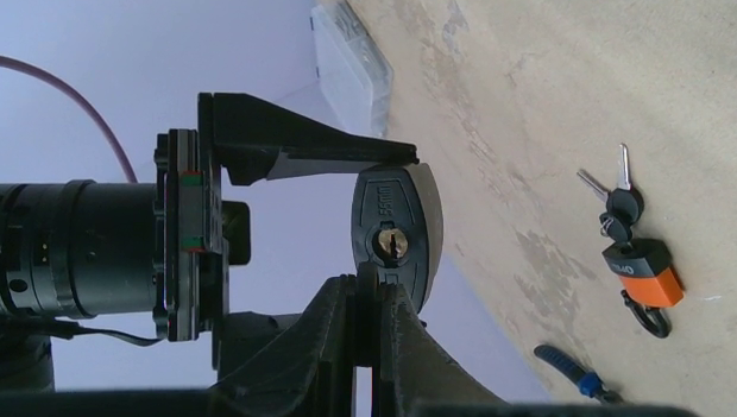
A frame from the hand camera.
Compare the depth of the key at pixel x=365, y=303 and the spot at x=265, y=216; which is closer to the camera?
It looks like the key at pixel x=365, y=303 is nearer.
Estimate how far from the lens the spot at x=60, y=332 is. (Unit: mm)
About 235 millimeters from the camera.
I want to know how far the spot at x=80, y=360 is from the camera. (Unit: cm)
Depth: 82.6 centimeters.
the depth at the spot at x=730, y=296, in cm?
29.2 centimeters from the camera.
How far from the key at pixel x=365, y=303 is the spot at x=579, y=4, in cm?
~25.0 centimeters
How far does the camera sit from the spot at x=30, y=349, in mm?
Its depth is about 220 millimeters.
